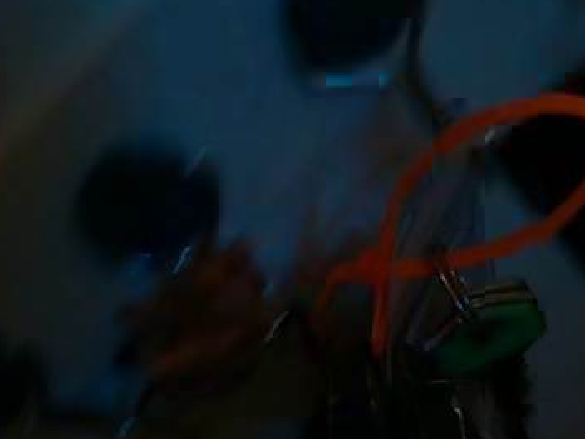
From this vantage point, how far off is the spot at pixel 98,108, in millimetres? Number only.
97

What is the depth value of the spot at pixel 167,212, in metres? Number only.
0.105

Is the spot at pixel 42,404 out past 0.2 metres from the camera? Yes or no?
No

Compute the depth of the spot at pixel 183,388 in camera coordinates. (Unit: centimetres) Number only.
11.3

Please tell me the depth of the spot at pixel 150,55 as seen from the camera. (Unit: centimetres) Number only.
9.6

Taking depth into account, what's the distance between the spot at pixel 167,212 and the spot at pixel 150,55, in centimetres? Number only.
2.3

